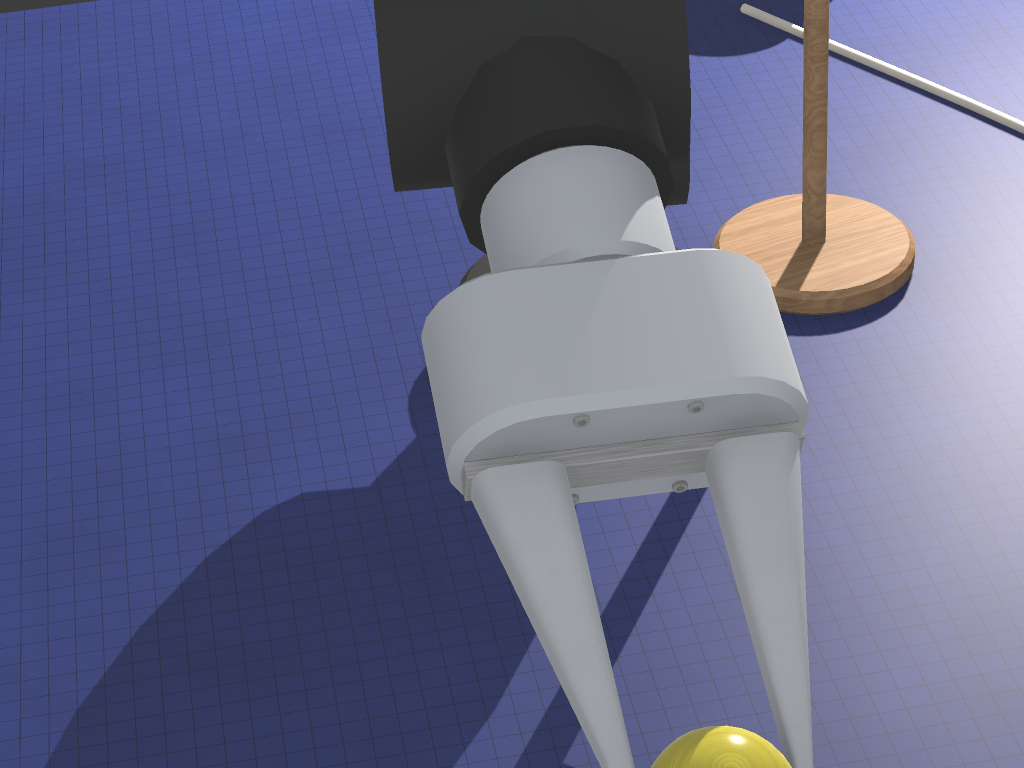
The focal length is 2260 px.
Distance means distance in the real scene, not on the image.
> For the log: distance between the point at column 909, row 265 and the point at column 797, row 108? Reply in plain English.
From the point at column 909, row 265 to the point at column 797, row 108 it is 19.7 centimetres.
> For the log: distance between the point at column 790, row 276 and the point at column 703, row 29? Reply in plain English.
From the point at column 790, row 276 to the point at column 703, row 29 it is 31.3 centimetres.
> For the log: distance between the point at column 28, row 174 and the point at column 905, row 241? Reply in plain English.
From the point at column 28, row 174 to the point at column 905, row 241 it is 50.3 centimetres.
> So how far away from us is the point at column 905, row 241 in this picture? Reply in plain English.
The camera sees the point at column 905, row 241 at a depth of 114.7 centimetres.
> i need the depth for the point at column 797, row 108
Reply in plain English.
The camera depth at the point at column 797, row 108 is 130.0 centimetres.
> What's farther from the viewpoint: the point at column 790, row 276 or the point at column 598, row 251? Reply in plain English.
Out of the point at column 790, row 276 and the point at column 598, row 251, the one further from the camera is the point at column 790, row 276.
